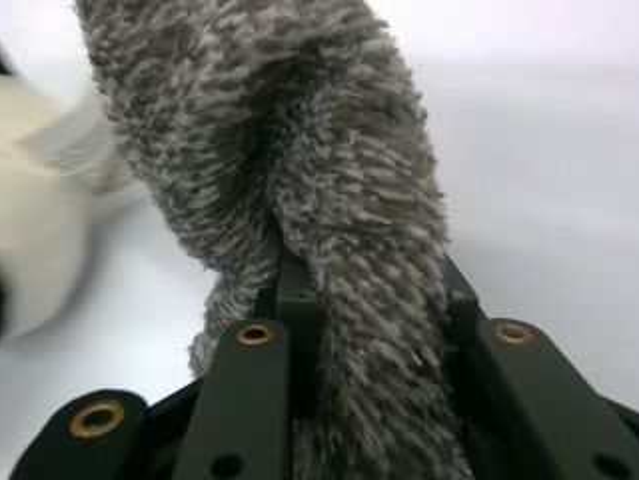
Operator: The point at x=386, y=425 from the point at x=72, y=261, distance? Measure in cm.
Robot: 17.4 cm
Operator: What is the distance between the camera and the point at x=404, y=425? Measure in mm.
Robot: 72 mm
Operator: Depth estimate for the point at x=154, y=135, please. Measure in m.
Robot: 0.082 m
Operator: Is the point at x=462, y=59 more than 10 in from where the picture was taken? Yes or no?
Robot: no
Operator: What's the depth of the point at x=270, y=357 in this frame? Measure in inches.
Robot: 2.6 in
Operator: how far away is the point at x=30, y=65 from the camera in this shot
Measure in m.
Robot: 0.303 m
